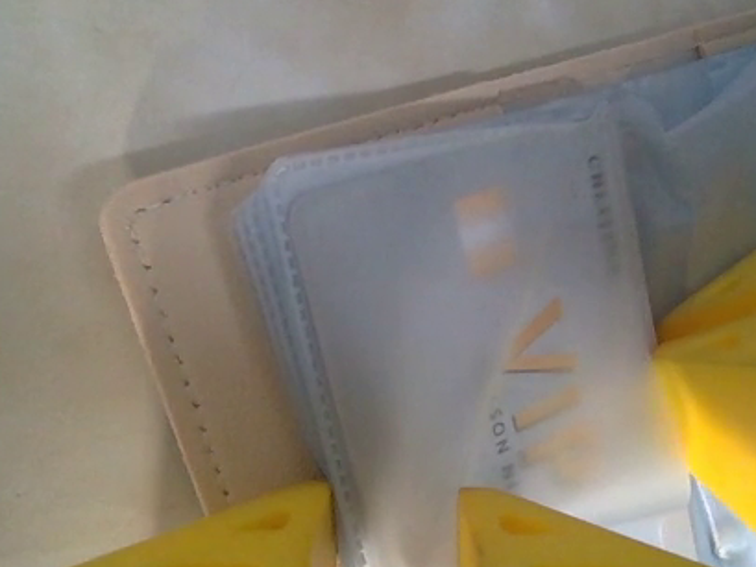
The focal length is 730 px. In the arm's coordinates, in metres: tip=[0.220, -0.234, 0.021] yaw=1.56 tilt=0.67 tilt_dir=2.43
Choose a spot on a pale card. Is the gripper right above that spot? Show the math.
Pale card: at (457, 344)
Going straight down, the gripper lands at: (393, 521)
Offset right in the picture ≈ 0.009 m
Offset up in the picture ≈ 0.023 m
Picture right, in the arm's axes = (cos(yaw), sin(yaw)) = (cos(1.56), sin(1.56)) = (0.011, 1.000)
Picture up, in the arm's axes = (-sin(yaw), cos(yaw)) = (-1.000, 0.011)
Move = offset right · picture right + offset up · picture up = 0.009 · (0.011, 1.000) + 0.023 · (-1.000, 0.011) = (-0.023, 0.009) m
Goal = tip + move = (0.220, -0.234) + (-0.023, 0.009) = (0.197, -0.225) m
Distance to move = √((-0.023)² + 0.009²) = 0.025 m
Lined up (within 0.02 m)? 0.025 ≥ 0.02, so no
